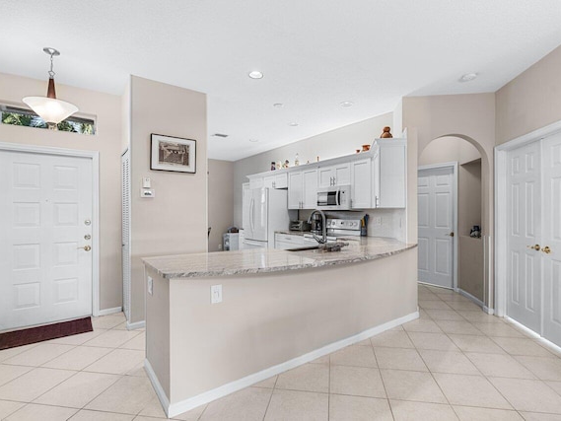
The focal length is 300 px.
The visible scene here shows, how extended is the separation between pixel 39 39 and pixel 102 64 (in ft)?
1.67

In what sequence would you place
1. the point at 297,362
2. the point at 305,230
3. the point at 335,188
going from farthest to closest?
the point at 305,230 > the point at 335,188 > the point at 297,362

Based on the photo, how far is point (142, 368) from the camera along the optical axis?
249cm

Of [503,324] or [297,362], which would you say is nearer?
[297,362]

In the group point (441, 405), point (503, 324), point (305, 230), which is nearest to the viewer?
point (441, 405)

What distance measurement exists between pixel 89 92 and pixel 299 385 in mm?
4004

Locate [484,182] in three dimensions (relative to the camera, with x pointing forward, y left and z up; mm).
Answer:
(3762, -2630, 355)

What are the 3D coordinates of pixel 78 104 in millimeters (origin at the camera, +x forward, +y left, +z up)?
(3679, 2437, 1287)

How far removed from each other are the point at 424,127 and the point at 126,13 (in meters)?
3.38

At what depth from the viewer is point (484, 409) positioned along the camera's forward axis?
1.90m

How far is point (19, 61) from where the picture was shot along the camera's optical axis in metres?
3.06

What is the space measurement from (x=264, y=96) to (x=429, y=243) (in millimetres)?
3714

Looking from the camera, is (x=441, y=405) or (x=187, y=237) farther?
(x=187, y=237)

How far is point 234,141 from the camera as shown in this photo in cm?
635

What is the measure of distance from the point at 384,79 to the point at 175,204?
2.82 metres

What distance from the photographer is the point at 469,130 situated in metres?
3.70

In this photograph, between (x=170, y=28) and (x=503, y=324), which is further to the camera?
(x=503, y=324)

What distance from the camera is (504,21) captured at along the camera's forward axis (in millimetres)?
2289

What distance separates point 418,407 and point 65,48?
13.4 feet

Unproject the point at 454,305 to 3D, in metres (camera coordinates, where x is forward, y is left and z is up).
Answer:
(4.07, -2.41, -1.31)

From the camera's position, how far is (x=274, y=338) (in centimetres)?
232

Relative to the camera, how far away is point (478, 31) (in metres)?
2.42

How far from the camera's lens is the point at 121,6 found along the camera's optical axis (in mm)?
2215
